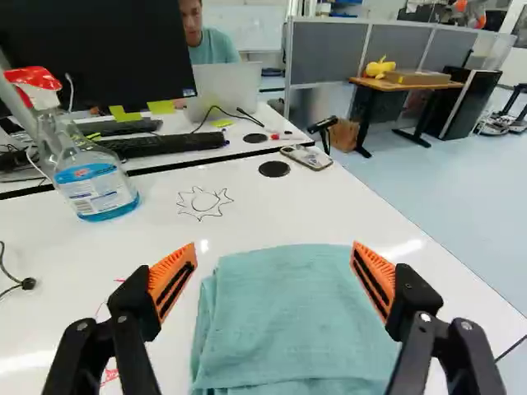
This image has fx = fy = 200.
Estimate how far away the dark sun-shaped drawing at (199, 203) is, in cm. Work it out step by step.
Real size ≈ 12.1 cm
Edges: (176, 203), (230, 203)
Size in pixels = 230 - 176 = 54 px
Distance = focal length · real size / size in pixels = 200 · 12.1 / 54 = 44.8 cm
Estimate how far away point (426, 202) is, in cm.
168.3
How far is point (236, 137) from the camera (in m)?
0.722
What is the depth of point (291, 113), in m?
2.324
